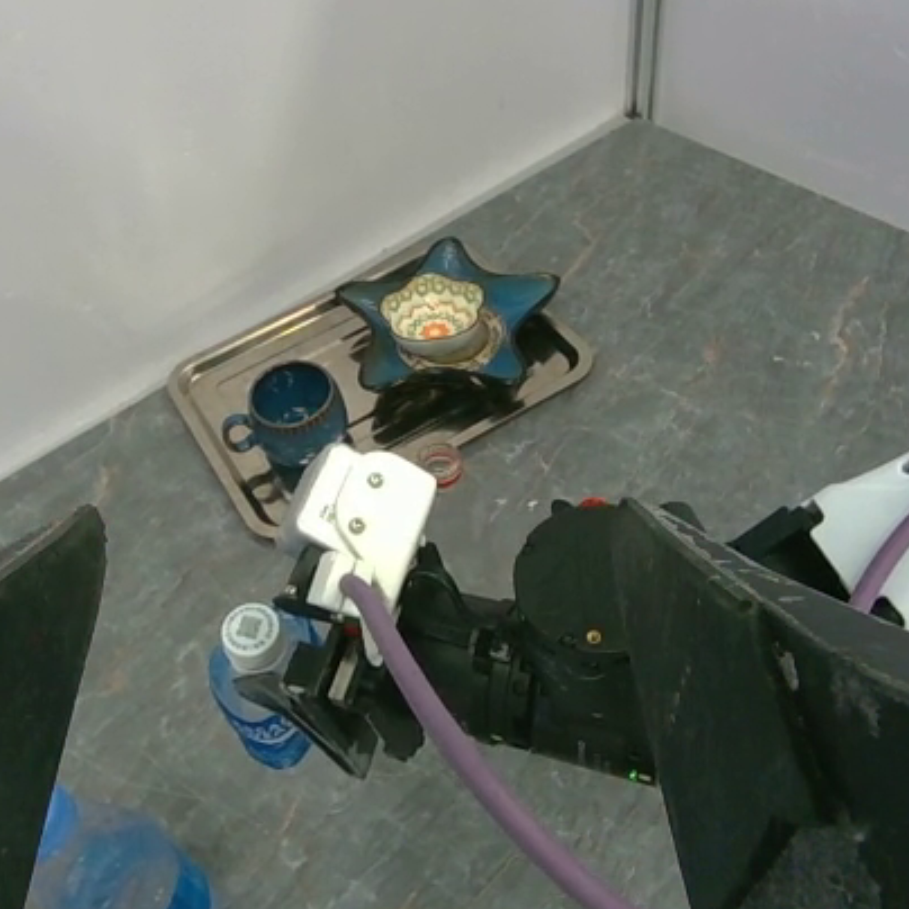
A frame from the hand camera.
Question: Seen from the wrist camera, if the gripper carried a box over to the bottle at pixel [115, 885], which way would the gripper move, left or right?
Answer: left

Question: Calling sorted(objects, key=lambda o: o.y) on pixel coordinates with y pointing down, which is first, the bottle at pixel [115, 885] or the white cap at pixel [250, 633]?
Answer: the white cap

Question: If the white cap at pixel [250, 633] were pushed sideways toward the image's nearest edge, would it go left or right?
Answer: left

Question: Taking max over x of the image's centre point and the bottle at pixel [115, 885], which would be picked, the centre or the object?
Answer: the centre

